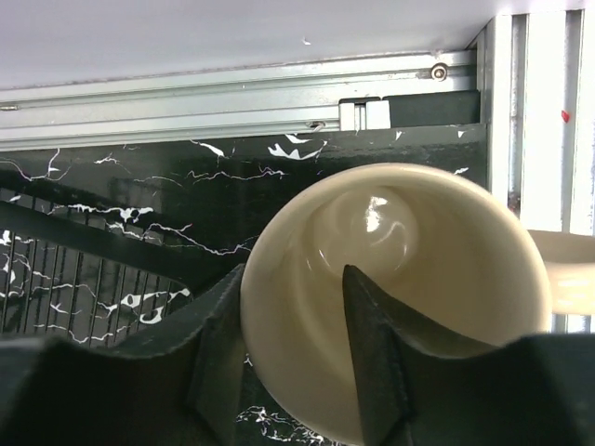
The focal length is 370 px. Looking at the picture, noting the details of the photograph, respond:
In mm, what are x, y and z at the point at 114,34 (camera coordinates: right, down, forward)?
(-116, -119, 223)

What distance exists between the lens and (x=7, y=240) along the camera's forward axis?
290 millimetres

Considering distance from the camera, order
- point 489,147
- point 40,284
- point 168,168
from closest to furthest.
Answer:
point 489,147 < point 168,168 < point 40,284

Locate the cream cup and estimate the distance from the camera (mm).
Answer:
(400, 242), 186 mm

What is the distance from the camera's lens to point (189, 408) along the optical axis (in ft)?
0.213

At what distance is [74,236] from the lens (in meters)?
0.225

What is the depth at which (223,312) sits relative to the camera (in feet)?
0.312

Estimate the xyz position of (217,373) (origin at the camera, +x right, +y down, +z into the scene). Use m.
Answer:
(-0.020, 0.034, 0.085)

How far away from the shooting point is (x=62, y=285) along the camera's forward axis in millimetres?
287

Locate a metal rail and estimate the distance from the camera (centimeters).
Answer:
[233,88], 28.6 centimeters

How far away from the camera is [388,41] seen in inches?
9.88

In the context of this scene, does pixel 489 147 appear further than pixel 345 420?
Yes

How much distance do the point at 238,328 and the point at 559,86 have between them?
0.239 meters

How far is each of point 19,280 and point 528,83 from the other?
1.308 ft

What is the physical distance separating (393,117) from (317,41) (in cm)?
7.4

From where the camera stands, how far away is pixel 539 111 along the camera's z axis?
22.4cm

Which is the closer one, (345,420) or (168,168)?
(345,420)

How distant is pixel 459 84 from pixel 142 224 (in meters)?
0.256

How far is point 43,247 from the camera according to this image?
0.286 meters
